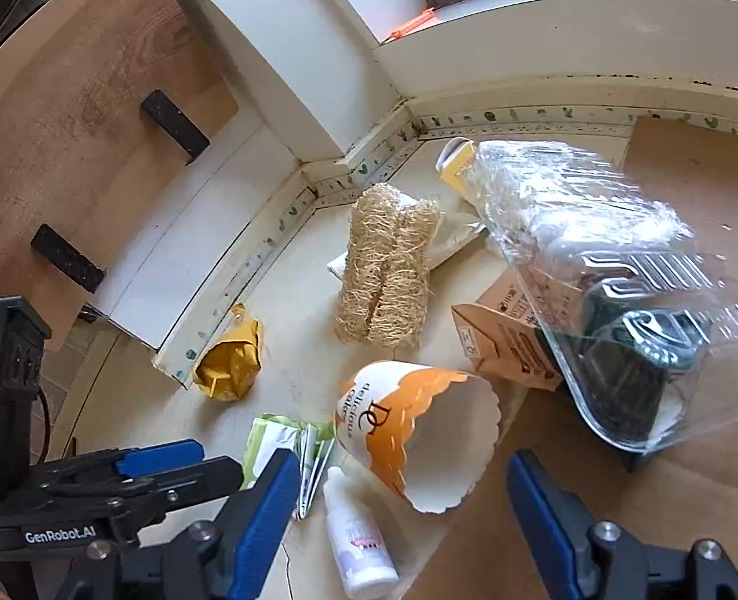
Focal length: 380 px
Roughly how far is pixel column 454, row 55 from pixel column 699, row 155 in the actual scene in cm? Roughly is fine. 22
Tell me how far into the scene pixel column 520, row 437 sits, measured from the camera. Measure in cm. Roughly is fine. 14
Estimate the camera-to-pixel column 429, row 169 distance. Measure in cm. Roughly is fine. 33
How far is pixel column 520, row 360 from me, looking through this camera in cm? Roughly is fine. 15
